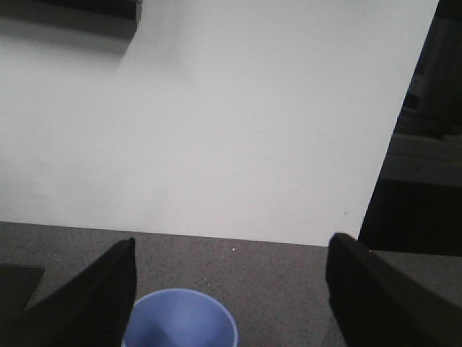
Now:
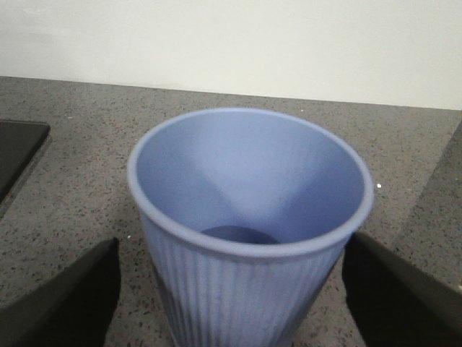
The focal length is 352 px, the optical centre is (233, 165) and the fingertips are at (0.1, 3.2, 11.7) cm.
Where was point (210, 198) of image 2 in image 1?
[164, 340]
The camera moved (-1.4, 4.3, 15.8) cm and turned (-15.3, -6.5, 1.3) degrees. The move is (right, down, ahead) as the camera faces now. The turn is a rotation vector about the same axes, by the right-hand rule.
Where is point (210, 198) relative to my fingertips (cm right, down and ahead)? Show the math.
Match in image 1: (164, 340)
Lens distortion: small, but the shift is too small to rely on once the turn is undone
Depth by eye ≈ 16.9 cm
Right of the camera = (x − centre x) × depth / focal length = (210 − 233) × 16.9 / 352 = -1.1 cm
Down from the camera = (y − centre y) × depth / focal length = (198 − 165) × 16.9 / 352 = 1.6 cm
From the fingertips = (right, down, depth) − fingertips = (-1.1, 1.6, 16.9) − (0.1, 3.2, 11.7) = (-1.2, -1.6, 5.2) cm
Between the fingers? no
